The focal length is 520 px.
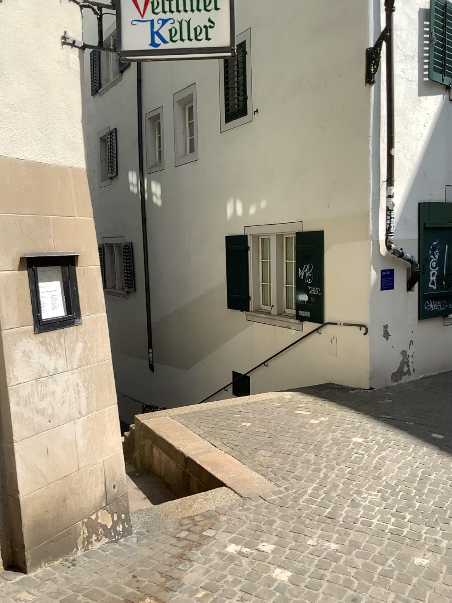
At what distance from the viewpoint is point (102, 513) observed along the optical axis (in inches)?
128

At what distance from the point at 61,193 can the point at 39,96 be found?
54 cm

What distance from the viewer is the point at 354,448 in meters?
4.77

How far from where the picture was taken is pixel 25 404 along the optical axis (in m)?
2.80

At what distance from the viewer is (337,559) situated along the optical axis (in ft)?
9.94

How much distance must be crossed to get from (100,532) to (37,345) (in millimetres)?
1251

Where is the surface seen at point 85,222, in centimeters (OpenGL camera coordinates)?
(-87, 49, -320)

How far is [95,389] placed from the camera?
3231 mm

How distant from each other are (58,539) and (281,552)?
1311 millimetres

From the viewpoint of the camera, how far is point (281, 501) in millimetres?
3843

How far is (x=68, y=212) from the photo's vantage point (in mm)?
3093

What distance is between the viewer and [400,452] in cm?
460

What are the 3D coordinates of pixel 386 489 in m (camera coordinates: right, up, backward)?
(1.21, -1.42, -3.92)

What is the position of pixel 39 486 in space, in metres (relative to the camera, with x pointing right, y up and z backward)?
(-1.03, -1.03, -2.88)

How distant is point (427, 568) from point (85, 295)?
2.55 meters

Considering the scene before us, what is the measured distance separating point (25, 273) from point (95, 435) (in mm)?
1101

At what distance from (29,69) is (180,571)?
291cm

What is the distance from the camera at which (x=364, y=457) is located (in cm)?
453
